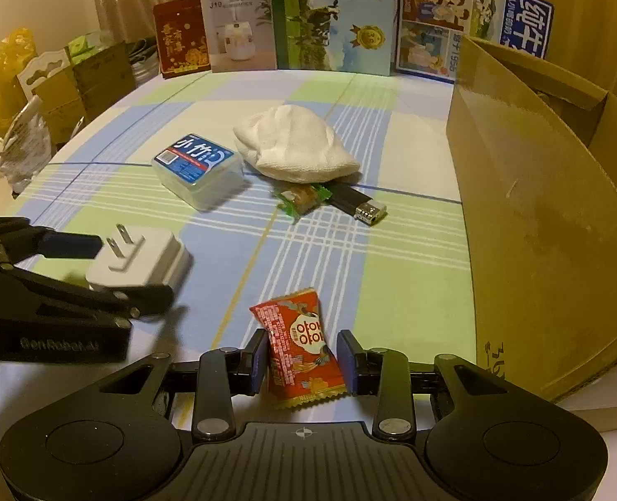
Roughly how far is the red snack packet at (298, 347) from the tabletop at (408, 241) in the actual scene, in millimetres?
Estimated: 128 mm.
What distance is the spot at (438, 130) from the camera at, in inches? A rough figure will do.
Estimated at 13 in.
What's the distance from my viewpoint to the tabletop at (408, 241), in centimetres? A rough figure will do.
Its depth is about 22 cm.
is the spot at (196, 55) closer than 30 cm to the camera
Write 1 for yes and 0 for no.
0
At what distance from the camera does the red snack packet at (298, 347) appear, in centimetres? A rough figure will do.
About 14 cm from the camera.
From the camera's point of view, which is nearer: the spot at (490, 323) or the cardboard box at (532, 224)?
Closer: the cardboard box at (532, 224)
